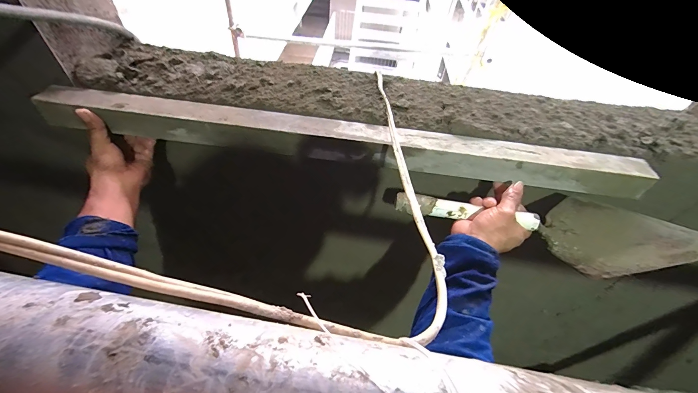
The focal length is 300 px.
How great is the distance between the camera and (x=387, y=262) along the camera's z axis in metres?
0.700

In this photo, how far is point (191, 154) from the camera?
24.95 inches

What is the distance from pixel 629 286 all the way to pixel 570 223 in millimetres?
491

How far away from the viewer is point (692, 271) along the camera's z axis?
668mm

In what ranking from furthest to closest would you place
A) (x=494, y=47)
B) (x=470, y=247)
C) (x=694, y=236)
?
(x=494, y=47) > (x=694, y=236) > (x=470, y=247)

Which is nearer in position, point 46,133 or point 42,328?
point 42,328

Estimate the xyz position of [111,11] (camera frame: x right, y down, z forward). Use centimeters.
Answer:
(-40.1, -31.3, 50.9)

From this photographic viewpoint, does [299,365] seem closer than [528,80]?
Yes

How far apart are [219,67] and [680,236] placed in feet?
2.391

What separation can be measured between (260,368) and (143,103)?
0.479 metres

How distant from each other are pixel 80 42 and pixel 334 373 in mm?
622

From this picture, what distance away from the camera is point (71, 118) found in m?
0.437

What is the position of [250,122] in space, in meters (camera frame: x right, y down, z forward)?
(-0.140, -0.107, 0.432)

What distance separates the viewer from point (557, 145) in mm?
447

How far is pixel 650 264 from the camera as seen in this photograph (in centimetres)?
40.7

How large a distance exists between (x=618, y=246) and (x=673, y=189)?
16.6 cm

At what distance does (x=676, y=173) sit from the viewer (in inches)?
18.20

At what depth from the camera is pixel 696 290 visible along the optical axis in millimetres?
705

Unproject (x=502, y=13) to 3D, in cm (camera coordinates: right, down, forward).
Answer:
(102.9, -122.4, 201.4)

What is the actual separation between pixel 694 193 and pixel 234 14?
2780 mm

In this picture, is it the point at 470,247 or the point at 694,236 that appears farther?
the point at 694,236

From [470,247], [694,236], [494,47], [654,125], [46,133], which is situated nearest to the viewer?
[470,247]

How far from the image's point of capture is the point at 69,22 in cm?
42.7
